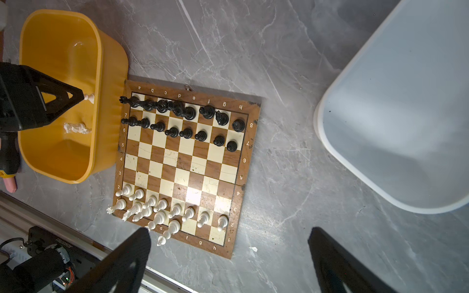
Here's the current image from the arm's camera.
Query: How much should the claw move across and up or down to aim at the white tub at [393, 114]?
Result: 21.8 centimeters to the right, 2.1 centimeters up
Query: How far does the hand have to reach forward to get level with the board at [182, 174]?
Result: 16.3 centimeters
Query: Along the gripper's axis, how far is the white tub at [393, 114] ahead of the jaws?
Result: 14.4 centimeters
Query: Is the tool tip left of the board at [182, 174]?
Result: No
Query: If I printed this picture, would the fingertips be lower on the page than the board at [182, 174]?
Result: Yes
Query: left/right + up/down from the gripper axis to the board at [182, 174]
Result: 7.5 centimeters to the left, 8.2 centimeters down
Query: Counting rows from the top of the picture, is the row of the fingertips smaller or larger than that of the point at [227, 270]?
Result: Smaller
